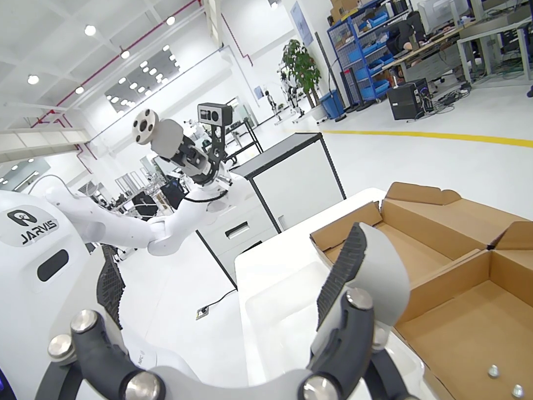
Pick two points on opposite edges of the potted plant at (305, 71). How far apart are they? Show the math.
True span: about 44.8 cm
Edge pixels: (294, 78), (316, 65)
Apparent span = sqrt((316 - 294)^2 + (78 - 65)^2) = 26 px
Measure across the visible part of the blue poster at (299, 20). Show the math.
True span: about 66.2 cm
Edge pixels: (293, 5), (309, 44)
Apparent span = sqrt((309 - 293)^2 + (44 - 5)^2) = 42 px
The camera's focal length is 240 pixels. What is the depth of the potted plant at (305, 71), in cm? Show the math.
Depth = focal length * true span / apparent span = 240 * 44.8 / 26 = 413.5 cm
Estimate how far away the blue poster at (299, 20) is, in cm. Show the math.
Depth = focal length * true span / apparent span = 240 * 66.2 / 42 = 378.3 cm
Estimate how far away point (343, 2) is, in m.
3.287
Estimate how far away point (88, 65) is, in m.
5.300
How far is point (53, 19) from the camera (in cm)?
357.2
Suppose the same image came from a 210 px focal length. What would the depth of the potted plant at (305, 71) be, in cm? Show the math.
Depth = focal length * true span / apparent span = 210 * 44.8 / 26 = 361.8 cm
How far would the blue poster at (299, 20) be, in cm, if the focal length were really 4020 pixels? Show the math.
Depth = focal length * true span / apparent span = 4020 * 66.2 / 42 = 6336.3 cm
